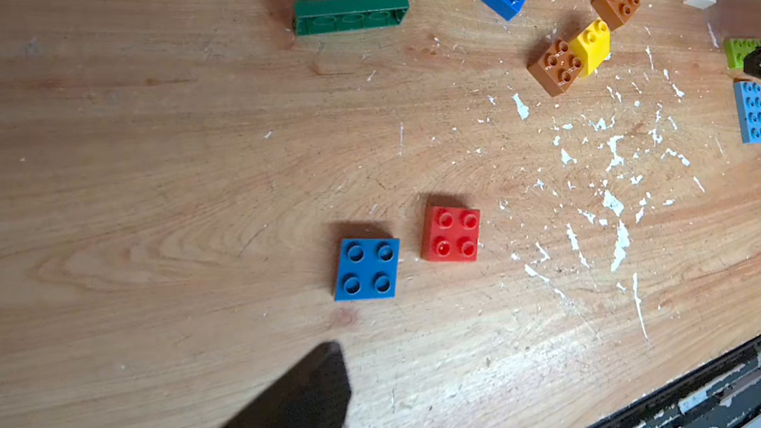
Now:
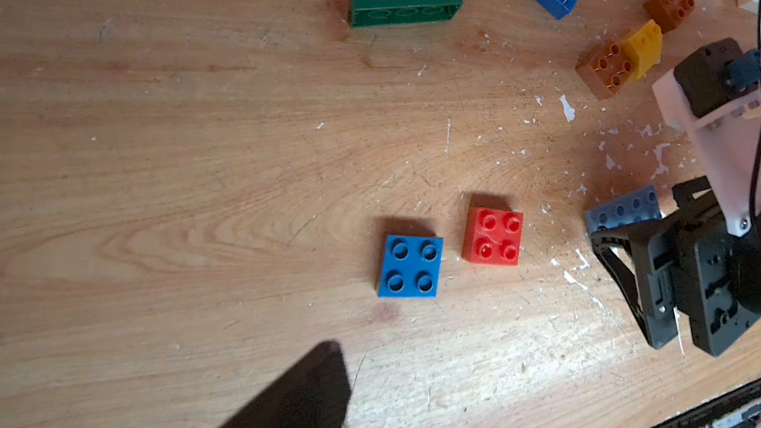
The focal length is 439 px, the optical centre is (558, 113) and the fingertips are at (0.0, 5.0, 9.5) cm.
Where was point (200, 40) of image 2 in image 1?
[136, 54]
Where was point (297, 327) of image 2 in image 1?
[252, 338]
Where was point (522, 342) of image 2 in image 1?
[485, 337]
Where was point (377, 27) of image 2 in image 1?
[323, 35]
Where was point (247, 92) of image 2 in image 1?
[189, 104]
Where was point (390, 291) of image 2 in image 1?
[347, 294]
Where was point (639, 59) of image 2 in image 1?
[588, 56]
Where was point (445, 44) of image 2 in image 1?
[394, 49]
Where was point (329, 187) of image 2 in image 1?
[280, 195]
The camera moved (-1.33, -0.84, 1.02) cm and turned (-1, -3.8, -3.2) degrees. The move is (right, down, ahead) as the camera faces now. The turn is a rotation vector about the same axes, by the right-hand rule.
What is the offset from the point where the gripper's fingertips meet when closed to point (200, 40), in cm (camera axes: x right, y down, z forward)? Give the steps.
In image 1: (136, 54)
Lens distortion: small
With the camera's turn undone = (136, 54) rotated by (1, 3.8, 3.2) degrees = (191, 28)
Shift in y = 28 - 40 = -12 px
Pixels from centre = 28 - 113 = -85 px
Depth = (focal length * move down - pixels from centre * move ahead) / shift = (439 * (-0.84) - (-85) * 1.02) / (-12) = (-368.76 - (-86.7)) / (-12) = -282.06 / (-12) = 23.5 cm
Right of the camera ~ -19.3 cm
Down from the camera ~ -3.7 cm
From the fingertips = (right, down, depth) - fingertips = (-19.3, -3.7, 23.5) - (0.0, 5.0, 9.5) = (-19.3, -8.7, 14.0) cm
Between the fingers? no
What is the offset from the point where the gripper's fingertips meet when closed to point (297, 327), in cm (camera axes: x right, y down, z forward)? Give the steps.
In image 1: (252, 338)
Lens distortion: small
With the camera's turn undone = (252, 338) rotated by (1, 3.8, 3.2) degrees = (285, 303)
Shift in y = 303 - 327 = -24 px
Pixels from centre = 303 - 113 = 190 px
Depth = (focal length * move down - pixels from centre * move ahead) / shift = (439 * (-0.84) - 190 * 1.02) / (-24) = (-368.76 - 193.8) / (-24) = -562.56 / (-24) = 23.4 cm
Right of the camera ~ -13.9 cm
Down from the camera ~ 10.8 cm
From the fingertips = (right, down, depth) - fingertips = (-13.9, 10.8, 23.4) - (0.0, 5.0, 9.5) = (-13.9, 5.8, 13.9) cm
Between the fingers? no
